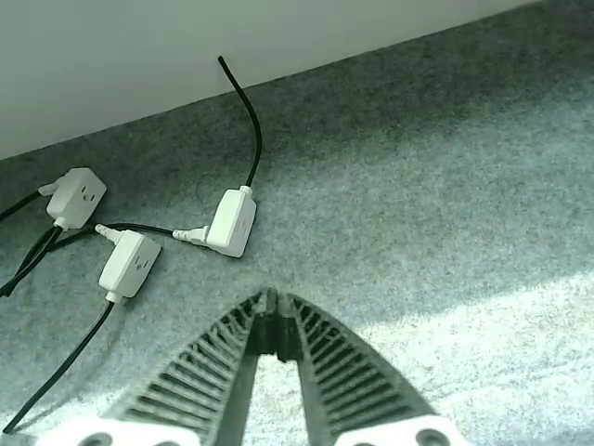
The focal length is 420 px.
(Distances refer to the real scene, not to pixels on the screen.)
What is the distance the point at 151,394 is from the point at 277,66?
1.176ft

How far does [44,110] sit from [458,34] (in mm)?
389

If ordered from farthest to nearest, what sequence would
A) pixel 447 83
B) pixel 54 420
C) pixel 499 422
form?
pixel 447 83, pixel 54 420, pixel 499 422

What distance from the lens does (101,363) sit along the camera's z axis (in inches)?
12.94

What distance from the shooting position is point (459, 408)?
27.8 centimetres

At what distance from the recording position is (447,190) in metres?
0.337

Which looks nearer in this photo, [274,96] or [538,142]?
[538,142]

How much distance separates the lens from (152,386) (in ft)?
0.293

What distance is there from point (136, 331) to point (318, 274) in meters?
0.151

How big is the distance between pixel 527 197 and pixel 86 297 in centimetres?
36.5

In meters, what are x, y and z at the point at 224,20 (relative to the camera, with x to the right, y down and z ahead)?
(-0.068, -0.163, 0.340)

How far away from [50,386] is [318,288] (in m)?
0.221

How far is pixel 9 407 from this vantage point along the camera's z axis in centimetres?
32.7

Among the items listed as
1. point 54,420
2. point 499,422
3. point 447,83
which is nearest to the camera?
point 499,422

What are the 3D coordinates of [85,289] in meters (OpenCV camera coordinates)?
(-0.188, 0.056, 0.355)

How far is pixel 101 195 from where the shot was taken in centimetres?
38.8

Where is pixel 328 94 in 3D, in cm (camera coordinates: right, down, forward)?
(1.8, -12.0, 39.1)

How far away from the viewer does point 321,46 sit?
0.384 metres

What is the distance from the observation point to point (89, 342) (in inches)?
13.26

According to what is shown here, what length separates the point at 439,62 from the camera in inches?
15.10

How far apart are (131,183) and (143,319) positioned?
13.1 centimetres

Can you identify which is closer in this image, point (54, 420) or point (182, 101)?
point (54, 420)
